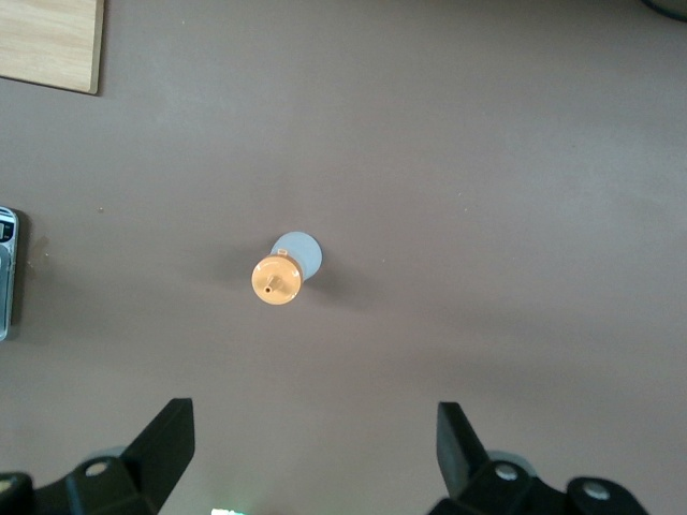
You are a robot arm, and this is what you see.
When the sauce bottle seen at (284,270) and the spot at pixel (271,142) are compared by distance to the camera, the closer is the sauce bottle seen at (284,270).
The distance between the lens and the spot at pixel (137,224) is 60 centimeters.
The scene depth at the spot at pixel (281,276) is 44 centimeters.
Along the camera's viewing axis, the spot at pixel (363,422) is 64 centimeters out.
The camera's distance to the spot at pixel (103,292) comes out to 62 centimeters.
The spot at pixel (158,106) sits 57 centimeters from the camera.
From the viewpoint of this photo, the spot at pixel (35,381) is 65 centimeters away.
